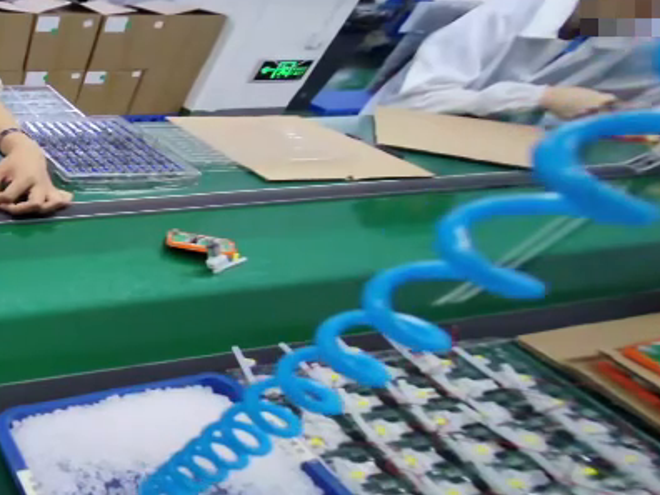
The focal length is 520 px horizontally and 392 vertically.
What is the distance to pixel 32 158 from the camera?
0.682 metres

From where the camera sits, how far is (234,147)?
1116 mm

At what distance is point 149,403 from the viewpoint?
43.5cm

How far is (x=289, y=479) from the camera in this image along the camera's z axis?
44.8cm

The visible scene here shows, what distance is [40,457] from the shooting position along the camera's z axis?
13.54 inches

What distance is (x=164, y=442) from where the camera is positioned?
0.414 meters

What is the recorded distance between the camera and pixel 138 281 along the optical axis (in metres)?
0.636

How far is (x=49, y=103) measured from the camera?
4.813 ft
